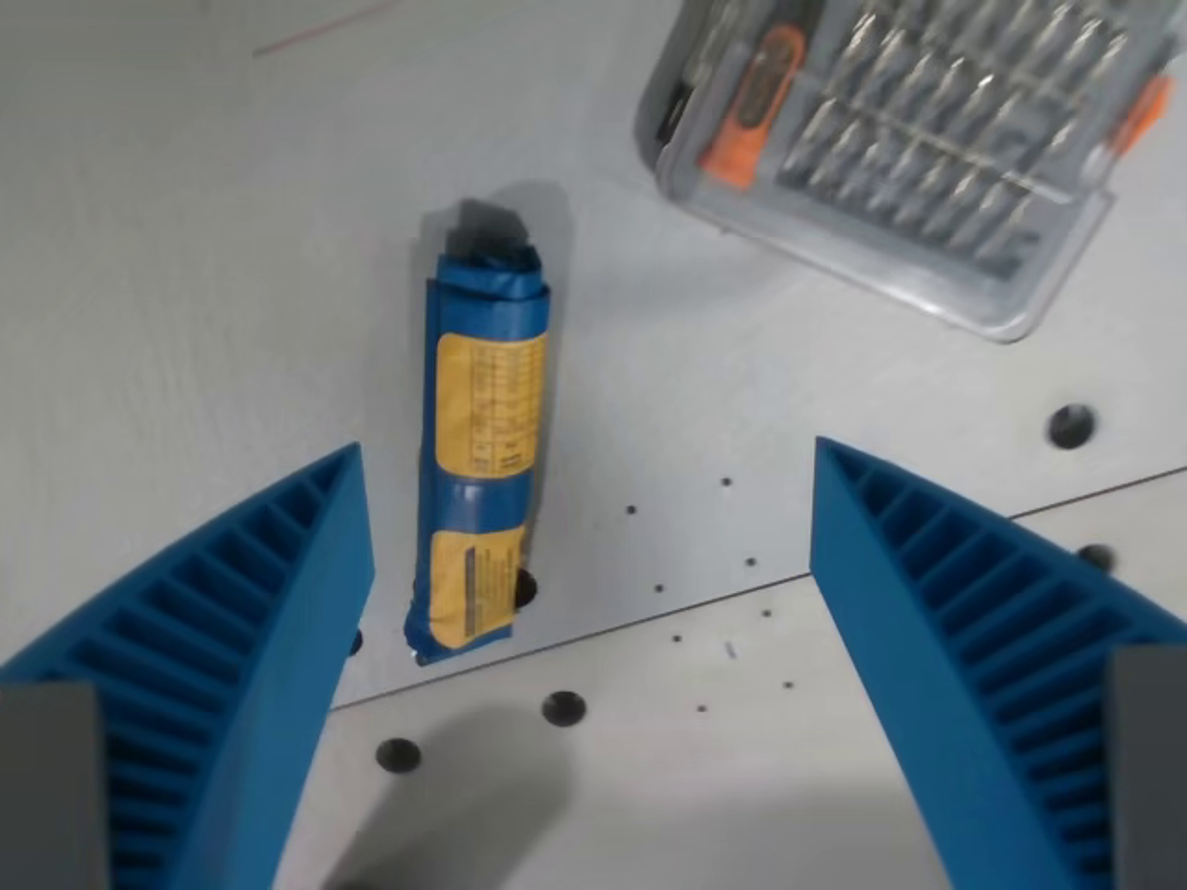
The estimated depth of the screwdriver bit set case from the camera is 34.3 centimeters.
